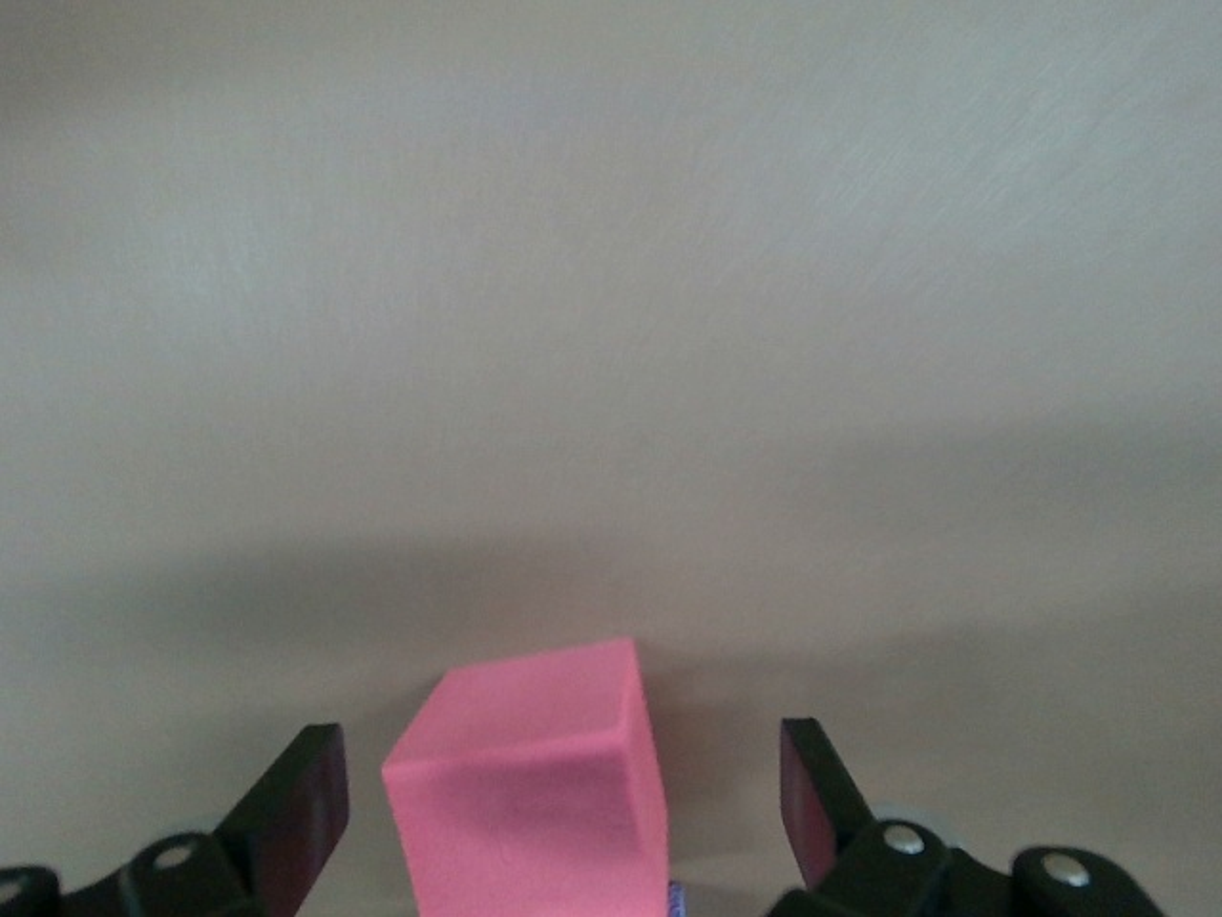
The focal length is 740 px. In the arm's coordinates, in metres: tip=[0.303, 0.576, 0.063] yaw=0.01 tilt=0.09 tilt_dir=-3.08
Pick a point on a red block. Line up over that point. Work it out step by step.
Red block: pixel (535, 793)
Going straight down, the gripper lands at: (573, 709)
Offset right in the picture ≈ -0.007 m
Offset up in the picture ≈ -0.015 m
Picture right, in the arm's axes = (cos(yaw), sin(yaw)) = (cos(0.01), sin(0.01)) = (1.000, 0.010)
Picture up, in the arm's axes = (-sin(yaw), cos(yaw)) = (-0.010, 1.000)
Move = offset right * picture right + offset up * picture up = -0.007 * (1.000, 0.010) + (-0.015) * (-0.010, 1.000) = (-0.007, -0.015) m
Target = tip + move = (0.303, 0.576) + (-0.007, -0.015) = (0.296, 0.561) m
Length of the move = sqrt((-0.007)^2 + (-0.015)^2) = 0.017 m
Lined up already (within 0.02 m)? 0.017 < 0.02, so yes
